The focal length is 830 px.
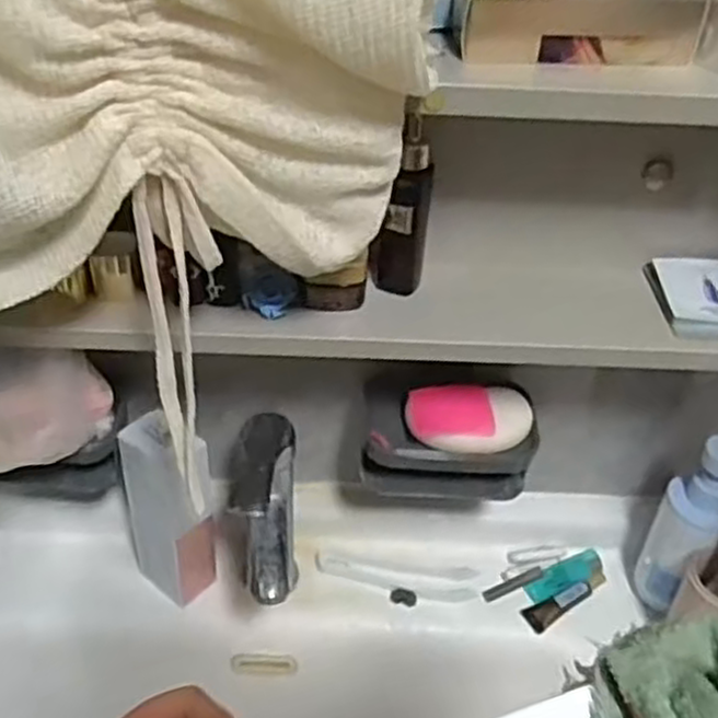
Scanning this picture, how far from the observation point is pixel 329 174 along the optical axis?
0.41m

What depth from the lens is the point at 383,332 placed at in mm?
688

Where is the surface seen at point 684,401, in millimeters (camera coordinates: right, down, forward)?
(270, 35, 693)

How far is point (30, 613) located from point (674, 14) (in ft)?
2.17

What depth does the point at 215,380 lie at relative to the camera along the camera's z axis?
2.264 feet

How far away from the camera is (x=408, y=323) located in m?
0.69

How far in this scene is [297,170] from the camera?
15.93 inches

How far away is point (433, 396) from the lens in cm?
62.4

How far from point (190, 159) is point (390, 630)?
476mm

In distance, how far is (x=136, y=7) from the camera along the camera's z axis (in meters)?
0.34

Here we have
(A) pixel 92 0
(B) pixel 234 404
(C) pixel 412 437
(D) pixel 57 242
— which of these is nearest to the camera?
(A) pixel 92 0

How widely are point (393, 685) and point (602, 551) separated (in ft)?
0.74

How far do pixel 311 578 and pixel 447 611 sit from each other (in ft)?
0.40

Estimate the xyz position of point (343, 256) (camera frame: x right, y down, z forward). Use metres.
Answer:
(-0.009, -0.055, 0.448)

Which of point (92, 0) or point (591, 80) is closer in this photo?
point (92, 0)

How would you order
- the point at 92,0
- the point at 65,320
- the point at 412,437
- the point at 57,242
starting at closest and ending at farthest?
the point at 92,0
the point at 57,242
the point at 65,320
the point at 412,437

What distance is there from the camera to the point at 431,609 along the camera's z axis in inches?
28.51

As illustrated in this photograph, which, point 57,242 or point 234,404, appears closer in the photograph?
point 57,242

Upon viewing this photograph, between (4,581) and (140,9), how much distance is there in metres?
0.55

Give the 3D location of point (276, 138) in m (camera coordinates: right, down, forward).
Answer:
(-0.038, -0.103, 0.384)

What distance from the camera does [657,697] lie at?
26.0cm

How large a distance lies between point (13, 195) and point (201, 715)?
0.25 metres

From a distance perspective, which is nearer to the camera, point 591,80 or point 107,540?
point 591,80
